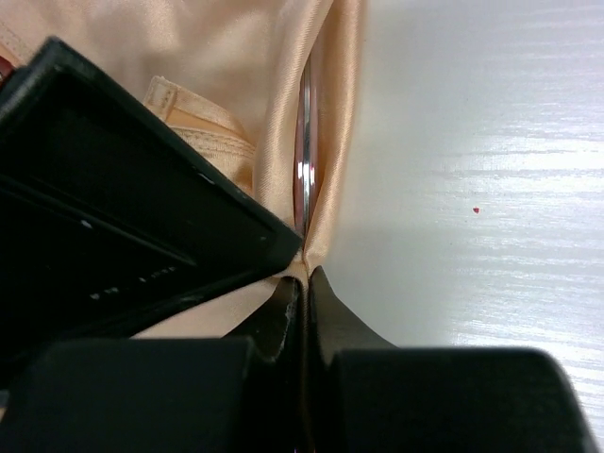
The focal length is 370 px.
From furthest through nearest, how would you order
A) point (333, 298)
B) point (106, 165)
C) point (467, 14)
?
1. point (467, 14)
2. point (333, 298)
3. point (106, 165)

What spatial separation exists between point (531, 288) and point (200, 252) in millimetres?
113

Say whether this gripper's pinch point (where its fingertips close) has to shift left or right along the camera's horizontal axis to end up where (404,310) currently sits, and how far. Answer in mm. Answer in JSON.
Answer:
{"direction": "right", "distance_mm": 39}

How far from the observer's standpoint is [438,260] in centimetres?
13.8

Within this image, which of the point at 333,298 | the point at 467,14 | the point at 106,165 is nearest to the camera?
the point at 106,165

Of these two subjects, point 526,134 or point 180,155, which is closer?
point 180,155

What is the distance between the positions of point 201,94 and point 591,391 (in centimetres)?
18.6

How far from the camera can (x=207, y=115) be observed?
0.468ft

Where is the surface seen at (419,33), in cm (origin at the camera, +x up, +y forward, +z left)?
(7.4, 13.9, -4.2)

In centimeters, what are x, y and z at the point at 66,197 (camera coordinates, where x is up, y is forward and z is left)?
(0.6, 7.4, 4.9)

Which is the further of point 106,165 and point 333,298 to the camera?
point 333,298

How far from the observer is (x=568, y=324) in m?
0.13

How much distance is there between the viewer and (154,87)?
141 mm

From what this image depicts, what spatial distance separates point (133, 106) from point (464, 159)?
11.1 centimetres

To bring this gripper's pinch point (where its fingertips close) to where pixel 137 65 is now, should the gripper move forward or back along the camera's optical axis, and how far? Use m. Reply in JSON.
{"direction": "forward", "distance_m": 0.024}

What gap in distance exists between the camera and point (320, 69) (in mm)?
147

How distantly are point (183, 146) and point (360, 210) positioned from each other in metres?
0.08

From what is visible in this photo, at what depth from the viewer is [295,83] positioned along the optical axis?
0.463ft

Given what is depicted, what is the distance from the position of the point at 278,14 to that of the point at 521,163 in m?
0.11

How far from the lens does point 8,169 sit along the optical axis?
67 millimetres

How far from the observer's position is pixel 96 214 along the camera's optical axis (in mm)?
78

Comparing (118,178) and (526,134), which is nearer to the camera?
(118,178)

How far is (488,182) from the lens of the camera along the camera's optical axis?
13.3 centimetres

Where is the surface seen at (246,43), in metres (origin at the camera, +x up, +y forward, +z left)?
(0.078, 0.155, 0.025)

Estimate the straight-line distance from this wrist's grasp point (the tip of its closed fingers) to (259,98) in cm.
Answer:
7.5

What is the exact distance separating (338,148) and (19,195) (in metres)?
0.10

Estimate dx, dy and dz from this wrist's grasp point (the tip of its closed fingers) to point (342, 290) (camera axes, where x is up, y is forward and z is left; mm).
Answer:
(-6, 0, -16)
